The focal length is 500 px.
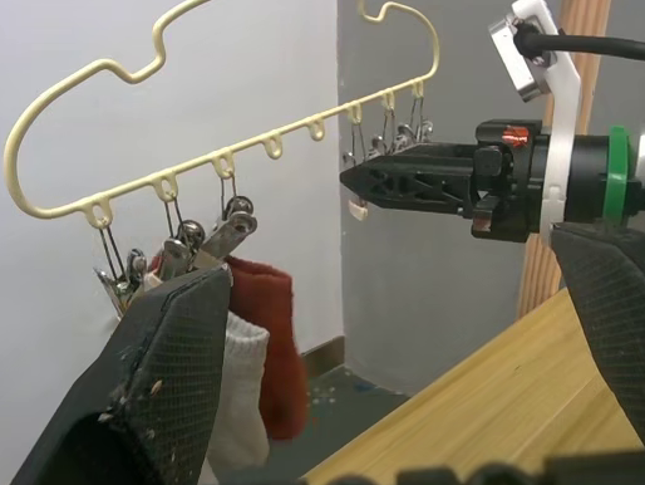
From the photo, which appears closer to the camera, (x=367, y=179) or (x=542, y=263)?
(x=367, y=179)

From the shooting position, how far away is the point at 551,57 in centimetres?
19.5

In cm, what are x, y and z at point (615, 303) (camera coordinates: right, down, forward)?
(4.8, 1.0, 7.7)

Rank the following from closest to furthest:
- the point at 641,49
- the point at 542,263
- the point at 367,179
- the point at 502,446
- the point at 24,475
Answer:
the point at 24,475 < the point at 641,49 < the point at 367,179 < the point at 502,446 < the point at 542,263

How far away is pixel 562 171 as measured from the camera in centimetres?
20.2

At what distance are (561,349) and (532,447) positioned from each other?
4.98 inches

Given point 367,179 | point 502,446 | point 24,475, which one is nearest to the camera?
point 24,475

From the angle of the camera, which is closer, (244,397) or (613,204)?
(613,204)

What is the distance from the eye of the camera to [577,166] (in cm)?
20.2

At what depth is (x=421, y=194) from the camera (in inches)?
9.23

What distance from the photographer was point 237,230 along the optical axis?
25.1 centimetres

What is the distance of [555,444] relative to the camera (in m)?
0.377

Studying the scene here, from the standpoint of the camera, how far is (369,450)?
1.278 ft

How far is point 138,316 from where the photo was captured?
0.257 feet

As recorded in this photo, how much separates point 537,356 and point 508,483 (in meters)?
0.462

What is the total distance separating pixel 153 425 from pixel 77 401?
0.010 meters

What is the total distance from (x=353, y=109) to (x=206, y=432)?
228mm

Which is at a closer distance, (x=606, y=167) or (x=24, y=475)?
(x=24, y=475)

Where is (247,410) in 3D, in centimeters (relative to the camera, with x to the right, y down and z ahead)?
(-4.5, 10.1, 30.3)

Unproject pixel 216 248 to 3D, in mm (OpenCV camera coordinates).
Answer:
(-54, 3, 259)

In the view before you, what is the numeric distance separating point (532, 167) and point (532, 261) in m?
0.397

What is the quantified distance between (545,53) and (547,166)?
0.046 m

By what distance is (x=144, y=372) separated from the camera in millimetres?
68
